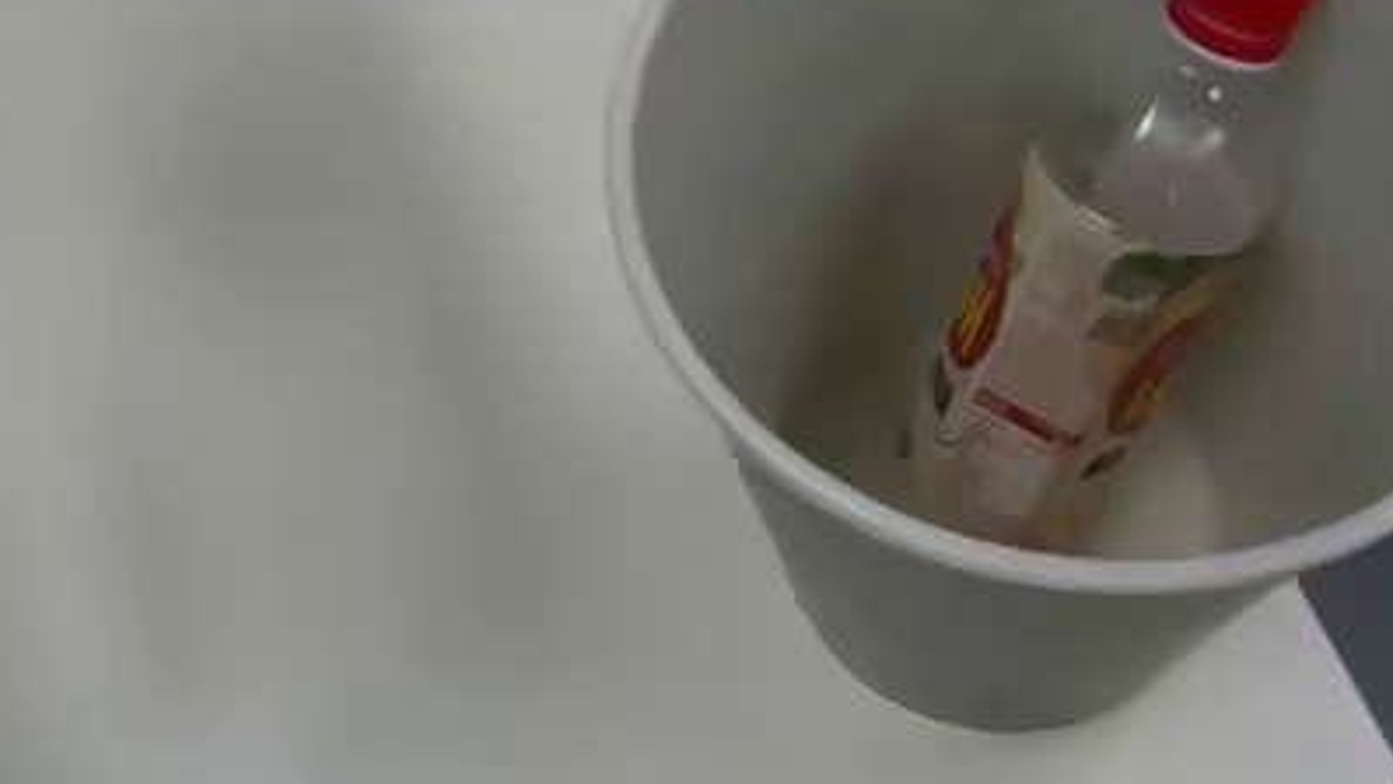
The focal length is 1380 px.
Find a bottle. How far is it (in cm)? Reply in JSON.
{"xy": [1076, 306], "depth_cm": 38.3}
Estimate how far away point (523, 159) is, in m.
0.579
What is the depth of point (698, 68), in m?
0.332
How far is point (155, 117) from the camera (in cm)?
60.0
